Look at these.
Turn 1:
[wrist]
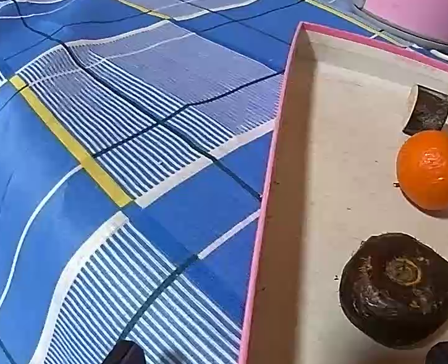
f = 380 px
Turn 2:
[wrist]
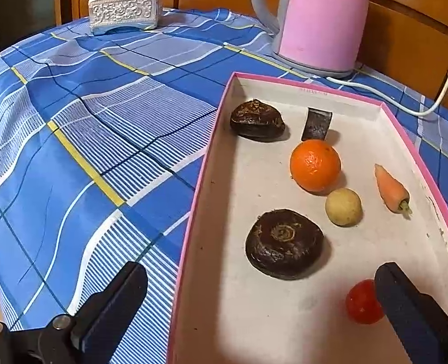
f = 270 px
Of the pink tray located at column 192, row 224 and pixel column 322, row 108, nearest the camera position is the pink tray located at column 192, row 224.
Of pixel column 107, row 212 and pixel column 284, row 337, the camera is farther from pixel column 107, row 212.
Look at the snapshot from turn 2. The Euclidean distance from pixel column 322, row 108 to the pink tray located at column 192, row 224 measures 22.7 centimetres.
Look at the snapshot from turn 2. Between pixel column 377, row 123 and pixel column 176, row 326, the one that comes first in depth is pixel column 176, row 326.
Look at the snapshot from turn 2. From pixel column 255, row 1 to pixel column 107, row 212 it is 35.5 centimetres.
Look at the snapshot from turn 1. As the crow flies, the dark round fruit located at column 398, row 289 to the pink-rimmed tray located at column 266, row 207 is 5.2 centimetres.
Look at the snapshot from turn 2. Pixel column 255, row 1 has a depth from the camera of 34.2 centimetres.
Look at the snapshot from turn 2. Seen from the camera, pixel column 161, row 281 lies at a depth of 15.2 centimetres.
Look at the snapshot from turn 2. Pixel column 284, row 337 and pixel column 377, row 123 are 26.2 centimetres apart.
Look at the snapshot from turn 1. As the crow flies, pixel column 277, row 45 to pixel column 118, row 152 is 17.9 centimetres.
